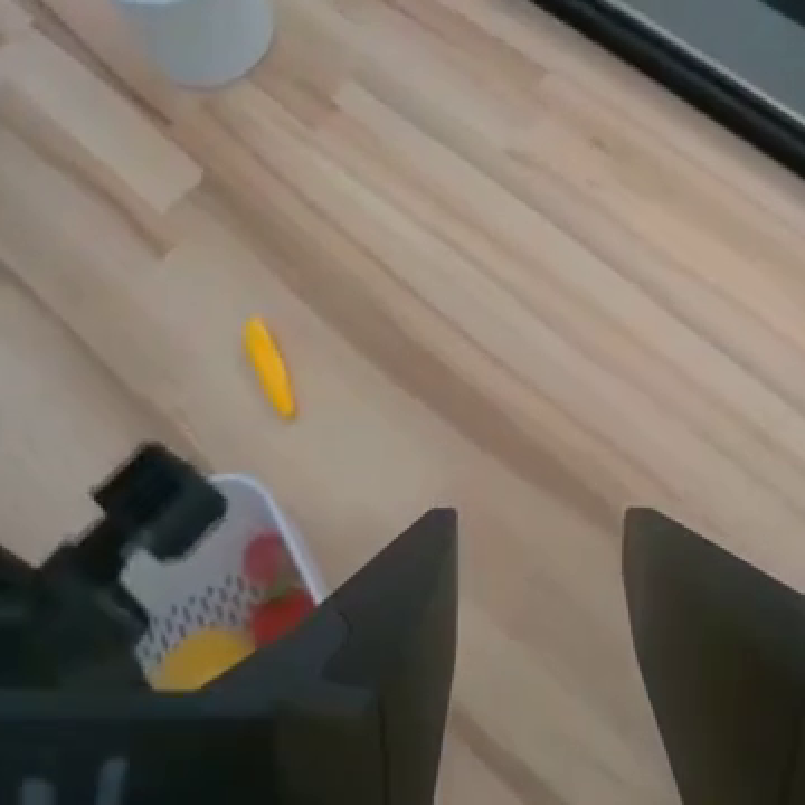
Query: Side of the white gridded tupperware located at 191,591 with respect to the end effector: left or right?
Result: Left.
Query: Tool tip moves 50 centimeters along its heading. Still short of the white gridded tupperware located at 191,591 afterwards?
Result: No.
